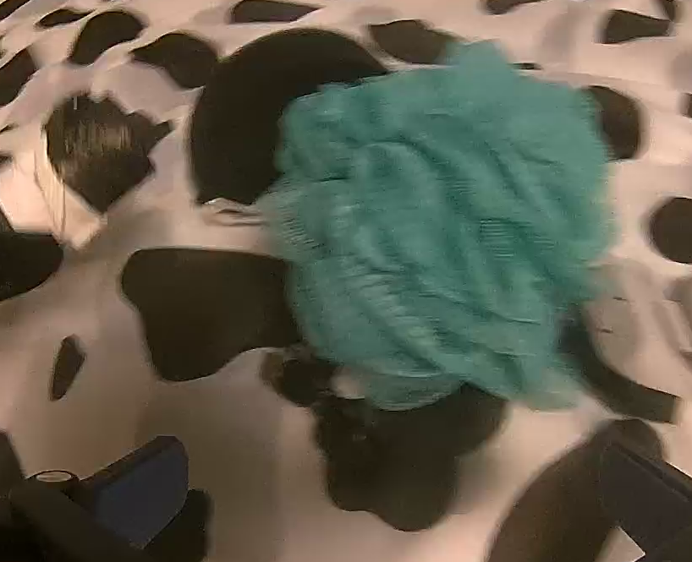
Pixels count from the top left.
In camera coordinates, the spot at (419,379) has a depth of 20.6cm.
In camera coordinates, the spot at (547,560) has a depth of 18.9cm.
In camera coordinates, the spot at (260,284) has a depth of 28.5cm.
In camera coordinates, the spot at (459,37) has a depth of 39.6cm.
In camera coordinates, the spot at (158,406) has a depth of 25.1cm.
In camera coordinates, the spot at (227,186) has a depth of 33.0cm.
